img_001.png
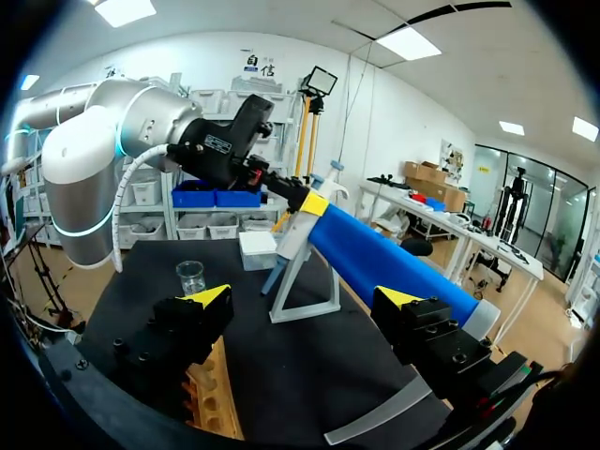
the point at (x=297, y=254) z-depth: 0.3 metres
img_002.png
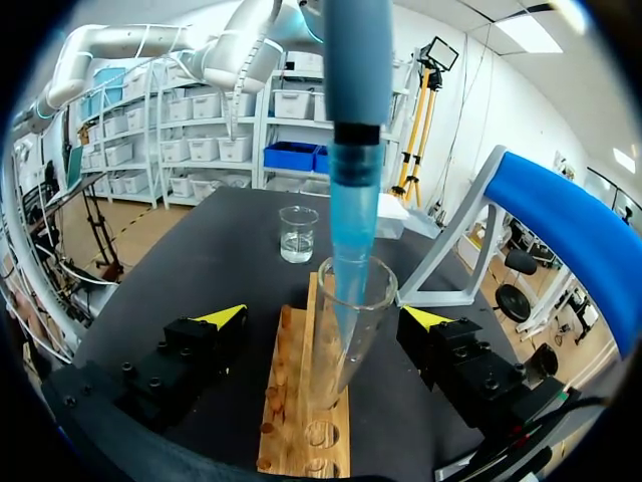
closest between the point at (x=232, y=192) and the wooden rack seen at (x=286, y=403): The wooden rack seen at (x=286, y=403)
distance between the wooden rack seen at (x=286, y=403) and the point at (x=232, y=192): 0.6 metres
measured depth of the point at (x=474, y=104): 1.7 metres
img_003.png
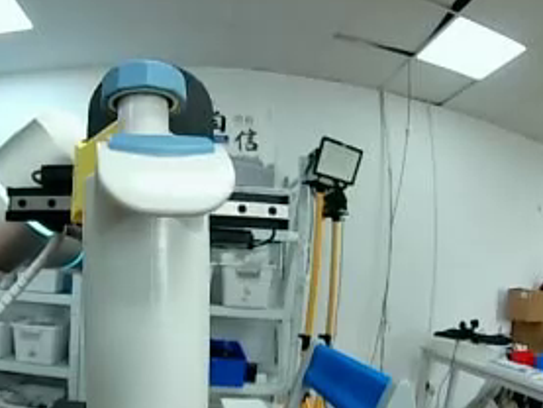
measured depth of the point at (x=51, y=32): 2.3 metres
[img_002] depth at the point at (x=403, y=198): 1.6 metres
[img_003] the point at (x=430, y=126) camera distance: 3.3 metres
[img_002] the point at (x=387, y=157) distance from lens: 2.0 metres
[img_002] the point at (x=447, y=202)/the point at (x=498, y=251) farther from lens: The point at (x=447, y=202)
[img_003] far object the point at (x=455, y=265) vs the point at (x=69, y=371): The point at (x=455, y=265)
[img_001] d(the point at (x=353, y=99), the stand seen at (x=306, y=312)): 2.7 metres
